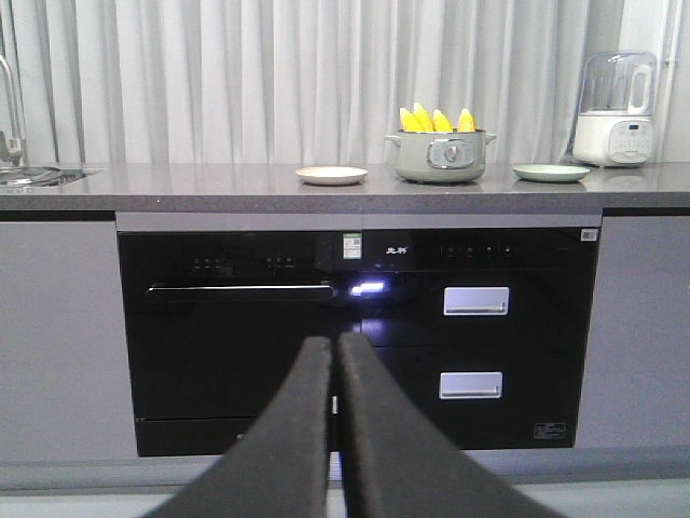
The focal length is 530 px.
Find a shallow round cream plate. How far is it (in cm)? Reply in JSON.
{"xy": [331, 175], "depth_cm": 149.8}
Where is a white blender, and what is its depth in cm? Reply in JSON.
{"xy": [615, 130], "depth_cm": 167.3}
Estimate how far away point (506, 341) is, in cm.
139.2
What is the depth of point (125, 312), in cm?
131.6
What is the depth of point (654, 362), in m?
1.42
